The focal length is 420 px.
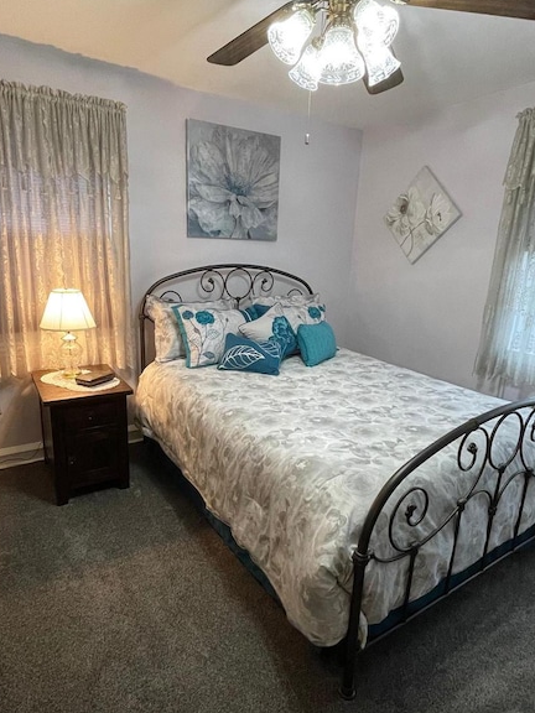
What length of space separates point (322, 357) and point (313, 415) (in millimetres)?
957

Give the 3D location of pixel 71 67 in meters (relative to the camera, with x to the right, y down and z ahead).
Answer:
(-1.18, -1.73, 2.54)

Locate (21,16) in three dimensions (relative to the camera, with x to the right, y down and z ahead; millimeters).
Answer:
(-1217, -1682, 2094)

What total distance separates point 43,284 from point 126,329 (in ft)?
1.95

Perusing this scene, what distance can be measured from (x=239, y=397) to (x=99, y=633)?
116 cm

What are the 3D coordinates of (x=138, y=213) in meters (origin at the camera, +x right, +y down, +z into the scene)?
(-0.90, -0.99, 2.94)

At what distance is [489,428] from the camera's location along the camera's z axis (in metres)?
1.85

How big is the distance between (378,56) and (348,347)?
298 centimetres

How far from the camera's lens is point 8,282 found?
8.19ft

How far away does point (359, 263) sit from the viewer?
4013mm

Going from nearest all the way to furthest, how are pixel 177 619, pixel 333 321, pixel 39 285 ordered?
pixel 177 619, pixel 39 285, pixel 333 321

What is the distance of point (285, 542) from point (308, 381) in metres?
1.17

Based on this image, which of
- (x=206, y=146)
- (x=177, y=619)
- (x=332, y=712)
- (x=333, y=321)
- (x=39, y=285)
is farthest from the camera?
(x=333, y=321)

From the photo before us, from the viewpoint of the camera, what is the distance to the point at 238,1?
1.92 meters

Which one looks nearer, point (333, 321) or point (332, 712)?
point (332, 712)

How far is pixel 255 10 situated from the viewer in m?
1.99

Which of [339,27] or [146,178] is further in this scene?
[146,178]

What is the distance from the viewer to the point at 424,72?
256 centimetres

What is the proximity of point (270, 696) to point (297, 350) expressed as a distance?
6.65 feet

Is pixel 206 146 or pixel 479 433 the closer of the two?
pixel 479 433

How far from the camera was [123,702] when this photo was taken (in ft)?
4.54

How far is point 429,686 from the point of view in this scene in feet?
4.92

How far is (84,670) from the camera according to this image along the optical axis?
1483mm
